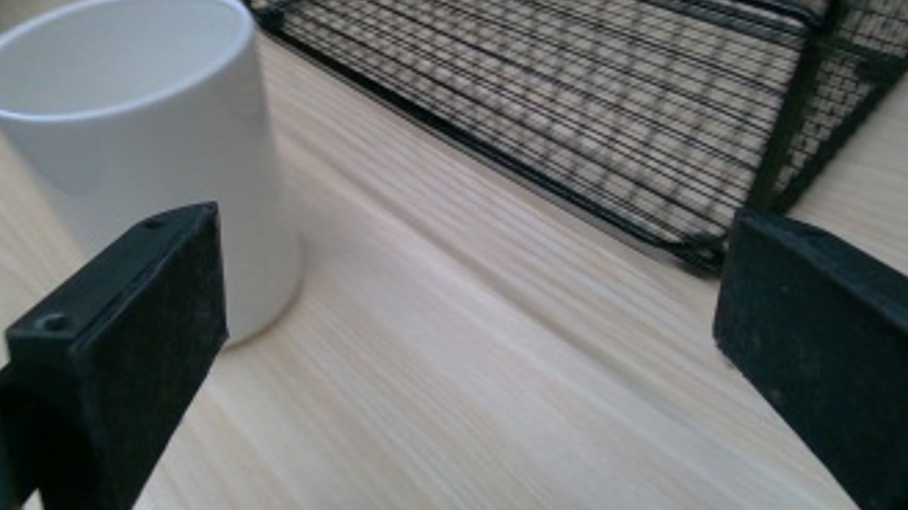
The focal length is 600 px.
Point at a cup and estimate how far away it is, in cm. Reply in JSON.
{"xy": [117, 86], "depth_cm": 19.5}
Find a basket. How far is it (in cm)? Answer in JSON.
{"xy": [644, 20], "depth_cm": 36.6}
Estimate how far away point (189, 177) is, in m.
0.15
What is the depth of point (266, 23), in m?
0.38
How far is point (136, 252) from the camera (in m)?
0.07
